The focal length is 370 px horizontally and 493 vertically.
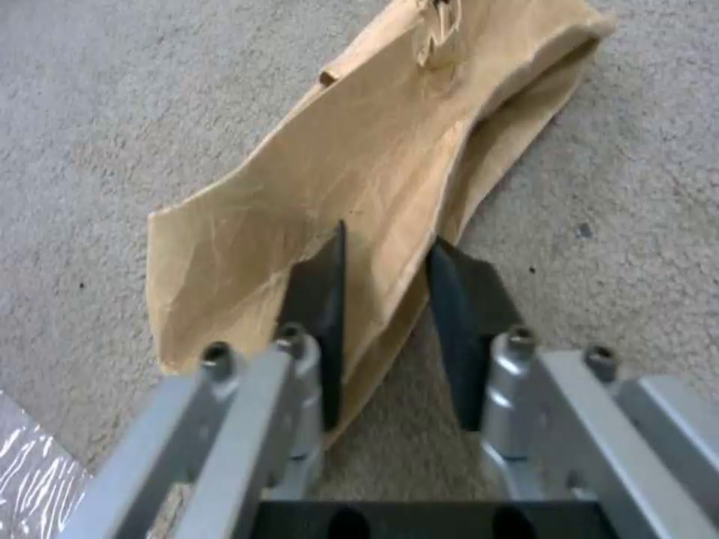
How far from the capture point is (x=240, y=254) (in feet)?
0.38

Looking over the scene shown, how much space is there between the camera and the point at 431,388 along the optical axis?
0.468 feet

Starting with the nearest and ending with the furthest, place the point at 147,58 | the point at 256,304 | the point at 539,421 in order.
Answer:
the point at 539,421 < the point at 256,304 < the point at 147,58

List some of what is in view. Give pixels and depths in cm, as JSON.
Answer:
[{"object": "tan paper", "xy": [315, 171], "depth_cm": 12.7}]

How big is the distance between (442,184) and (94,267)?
16.6cm

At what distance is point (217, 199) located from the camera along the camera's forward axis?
0.349 feet

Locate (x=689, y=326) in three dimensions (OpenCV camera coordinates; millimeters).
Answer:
(120, 15, 132)

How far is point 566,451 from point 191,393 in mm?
72

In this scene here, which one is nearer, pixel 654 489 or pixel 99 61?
pixel 654 489

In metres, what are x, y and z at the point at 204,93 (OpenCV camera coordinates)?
(-0.089, -0.076, 0.208)

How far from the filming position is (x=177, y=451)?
6.7 cm

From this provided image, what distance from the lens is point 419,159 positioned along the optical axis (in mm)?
137

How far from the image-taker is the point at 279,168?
0.388 feet

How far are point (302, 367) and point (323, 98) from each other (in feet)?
0.24

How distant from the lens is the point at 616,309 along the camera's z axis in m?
0.14

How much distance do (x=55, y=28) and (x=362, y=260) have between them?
265mm

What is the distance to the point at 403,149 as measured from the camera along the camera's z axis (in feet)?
0.45

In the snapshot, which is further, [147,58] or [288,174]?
[147,58]
